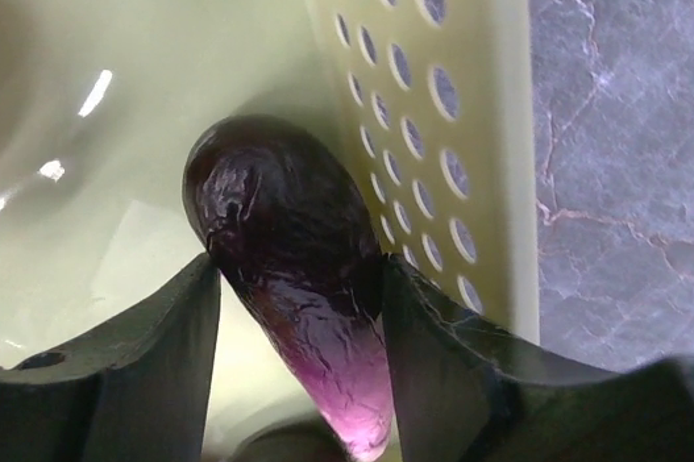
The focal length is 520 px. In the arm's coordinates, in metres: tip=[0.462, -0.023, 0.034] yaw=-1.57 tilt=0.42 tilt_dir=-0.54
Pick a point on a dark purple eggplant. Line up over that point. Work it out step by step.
Dark purple eggplant: at (275, 209)
Where the gripper would land: (300, 259)
Gap right in the picture ≈ -0.009 m
Gap up in the picture ≈ 0.026 m
Picture right, in the arm's axes = (cos(yaw), sin(yaw)) = (cos(-1.57), sin(-1.57)) = (0.001, -1.000)
Picture up, in the arm's axes = (-sin(yaw), cos(yaw)) = (1.000, 0.001)
Move = gap right * picture right + gap up * picture up = -0.009 * (0.001, -1.000) + 0.026 * (1.000, 0.001) = (0.026, 0.009) m
New position = tip + move = (0.462, -0.023) + (0.026, 0.009) = (0.488, -0.014) m
Length of the move = sqrt(0.026^2 + 0.009^2) = 0.028 m
Lined up before the move (within 0.02 m)? 0.028 >= 0.02, so no
